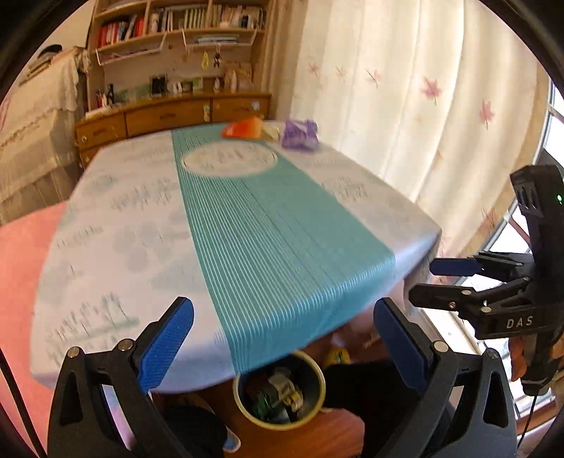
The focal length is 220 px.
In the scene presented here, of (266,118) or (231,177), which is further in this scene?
(266,118)

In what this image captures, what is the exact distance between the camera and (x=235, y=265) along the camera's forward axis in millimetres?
203

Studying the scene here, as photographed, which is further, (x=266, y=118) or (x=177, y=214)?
(x=266, y=118)

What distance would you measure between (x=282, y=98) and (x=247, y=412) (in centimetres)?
119.6

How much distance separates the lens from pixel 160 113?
80.5cm

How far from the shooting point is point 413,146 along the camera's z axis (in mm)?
407

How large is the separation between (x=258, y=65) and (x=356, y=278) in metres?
1.372

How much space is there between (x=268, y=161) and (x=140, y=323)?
338 mm

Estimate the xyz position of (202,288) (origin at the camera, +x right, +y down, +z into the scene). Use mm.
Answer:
(-68, 42, 177)

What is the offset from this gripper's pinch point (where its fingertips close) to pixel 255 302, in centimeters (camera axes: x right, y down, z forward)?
(-2.1, 1.7, 4.6)

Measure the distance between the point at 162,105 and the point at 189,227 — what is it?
0.951 meters

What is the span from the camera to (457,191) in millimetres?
334

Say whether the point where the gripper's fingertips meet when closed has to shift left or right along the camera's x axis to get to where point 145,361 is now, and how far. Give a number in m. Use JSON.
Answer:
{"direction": "left", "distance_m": 0.049}

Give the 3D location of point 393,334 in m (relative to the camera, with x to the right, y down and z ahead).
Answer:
(0.051, 0.043, 0.083)

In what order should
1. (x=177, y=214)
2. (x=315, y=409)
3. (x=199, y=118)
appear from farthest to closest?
(x=199, y=118)
(x=315, y=409)
(x=177, y=214)

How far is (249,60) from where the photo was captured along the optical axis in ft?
3.475

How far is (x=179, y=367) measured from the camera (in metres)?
0.148

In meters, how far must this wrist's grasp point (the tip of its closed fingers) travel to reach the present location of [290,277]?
0.072

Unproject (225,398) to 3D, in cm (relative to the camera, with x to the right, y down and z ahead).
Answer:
(-19.0, 54.1, 58.3)

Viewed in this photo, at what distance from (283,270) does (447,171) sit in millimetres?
408

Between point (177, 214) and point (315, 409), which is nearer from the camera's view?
point (177, 214)

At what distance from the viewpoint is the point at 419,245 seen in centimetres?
27.4

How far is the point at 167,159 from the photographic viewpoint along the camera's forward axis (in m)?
0.362

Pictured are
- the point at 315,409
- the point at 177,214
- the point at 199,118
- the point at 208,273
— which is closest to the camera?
the point at 208,273

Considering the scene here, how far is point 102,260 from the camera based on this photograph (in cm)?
17.5

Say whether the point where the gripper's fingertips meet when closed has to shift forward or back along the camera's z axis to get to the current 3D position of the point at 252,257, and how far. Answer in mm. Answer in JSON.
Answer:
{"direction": "forward", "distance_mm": 83}

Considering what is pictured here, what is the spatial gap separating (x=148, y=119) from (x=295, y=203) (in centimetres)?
98.4
